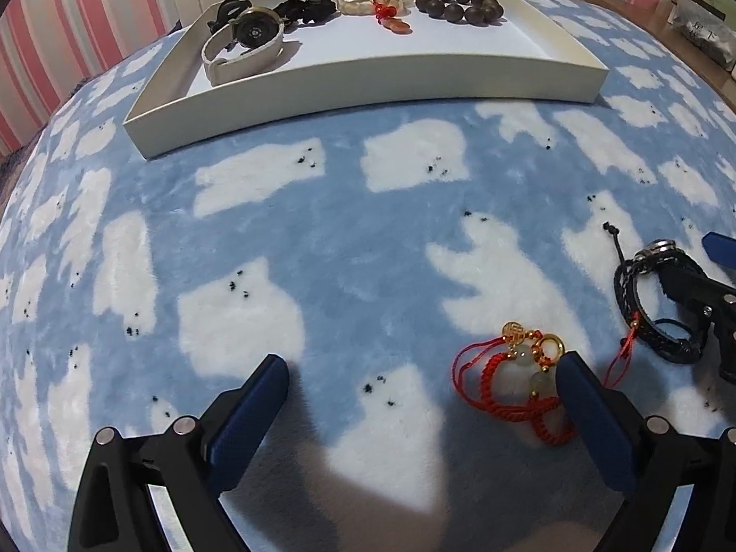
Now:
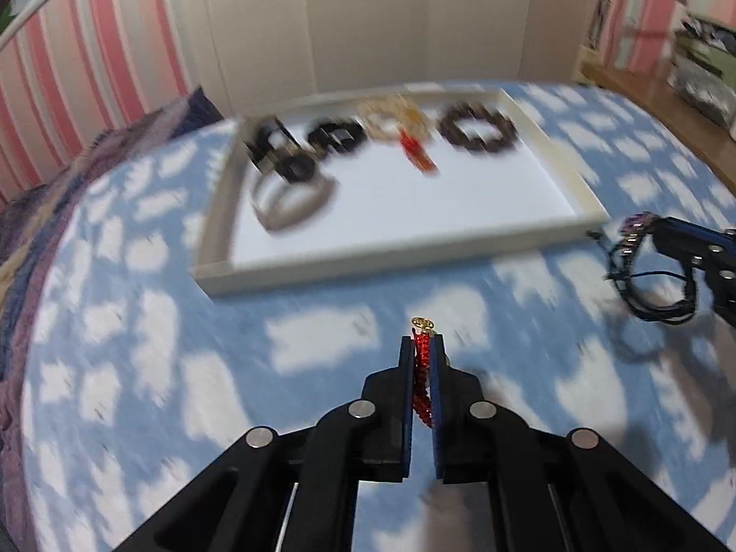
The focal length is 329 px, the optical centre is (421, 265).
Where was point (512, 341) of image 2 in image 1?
[502, 178]
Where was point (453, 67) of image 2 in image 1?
out of view
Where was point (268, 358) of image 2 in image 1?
[191, 204]
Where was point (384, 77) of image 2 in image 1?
out of view
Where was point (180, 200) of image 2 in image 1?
[136, 87]
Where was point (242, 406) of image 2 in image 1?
[151, 264]
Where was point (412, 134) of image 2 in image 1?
[386, 3]
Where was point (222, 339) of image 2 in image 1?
[148, 195]
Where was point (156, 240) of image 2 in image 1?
[106, 125]
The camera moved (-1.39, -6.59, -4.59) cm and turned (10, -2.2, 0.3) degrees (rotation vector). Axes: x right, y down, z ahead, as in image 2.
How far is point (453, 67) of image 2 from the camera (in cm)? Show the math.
Match in image 1: out of view, so can't triangulate
Depth ~ 106.6 cm
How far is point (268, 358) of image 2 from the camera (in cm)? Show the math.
Match in image 1: (191, 204)
Lens distortion: too large to triangulate
Depth ~ 19.0 cm
